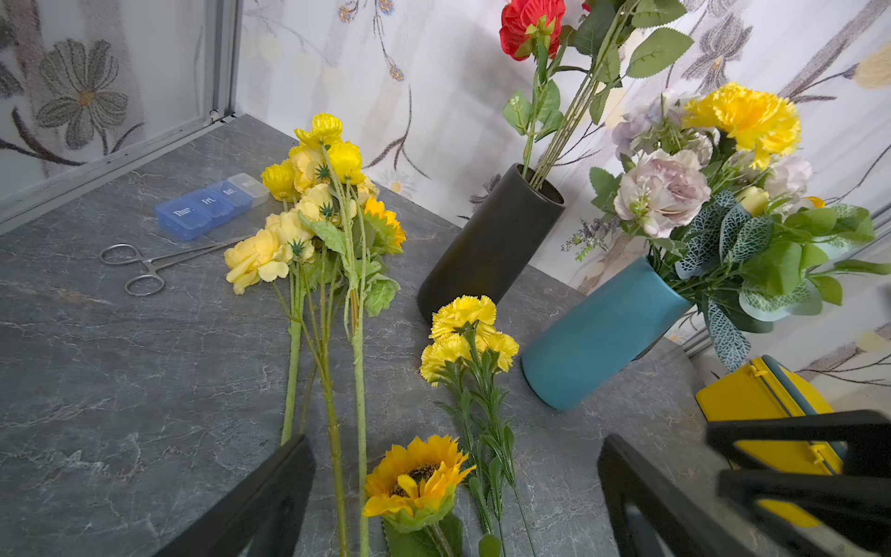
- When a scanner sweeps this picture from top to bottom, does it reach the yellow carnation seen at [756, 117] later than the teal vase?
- No
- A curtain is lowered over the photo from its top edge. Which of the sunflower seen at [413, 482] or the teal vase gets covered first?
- The teal vase
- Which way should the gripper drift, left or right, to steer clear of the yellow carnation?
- Left
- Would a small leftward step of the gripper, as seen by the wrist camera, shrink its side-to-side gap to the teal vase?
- No
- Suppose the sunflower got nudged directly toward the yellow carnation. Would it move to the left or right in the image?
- Right
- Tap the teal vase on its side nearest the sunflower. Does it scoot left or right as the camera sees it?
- Right
